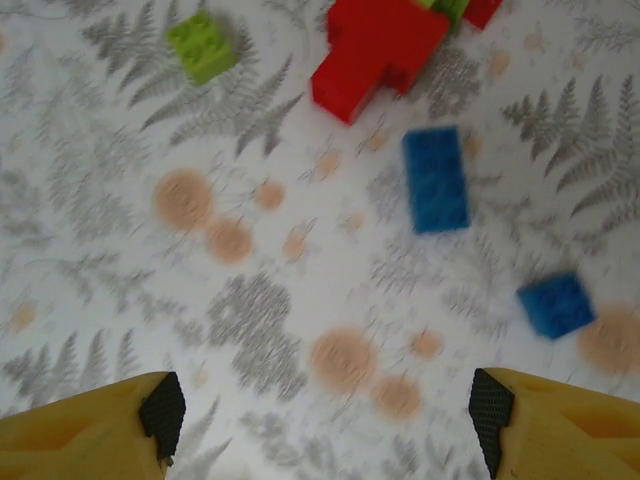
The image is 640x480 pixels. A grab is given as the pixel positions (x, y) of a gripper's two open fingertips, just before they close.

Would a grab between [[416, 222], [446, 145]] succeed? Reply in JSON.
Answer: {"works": false, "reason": "too_narrow"}

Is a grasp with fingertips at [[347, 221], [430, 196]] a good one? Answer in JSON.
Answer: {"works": false, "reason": "finger_hits_object"}

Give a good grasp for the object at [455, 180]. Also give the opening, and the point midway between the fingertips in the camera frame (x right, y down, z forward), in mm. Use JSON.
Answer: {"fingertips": [[390, 188], [473, 178]], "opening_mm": 54, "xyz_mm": [69, -36, 249]}

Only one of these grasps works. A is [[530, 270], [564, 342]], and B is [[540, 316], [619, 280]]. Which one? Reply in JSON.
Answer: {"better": "A", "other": "finger_hits_object"}

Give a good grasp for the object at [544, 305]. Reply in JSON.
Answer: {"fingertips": [[513, 323], [589, 284]]}

